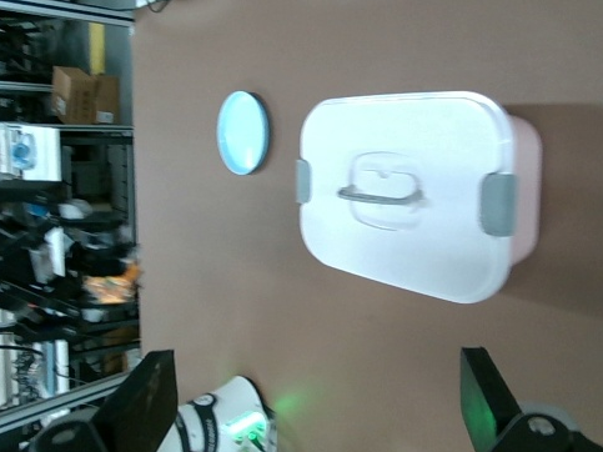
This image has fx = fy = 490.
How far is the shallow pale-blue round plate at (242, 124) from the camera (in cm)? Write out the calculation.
True size ~ 18.3 cm
Edge pixels: (243, 91), (243, 174)
Size in pixels = 174 - 91 = 83 px
Depth = focal length * true size / size in pixels = 490 * 18.3 / 83 = 108.0 cm
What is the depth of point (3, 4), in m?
1.240
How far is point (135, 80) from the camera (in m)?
1.522
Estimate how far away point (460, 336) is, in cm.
72.5
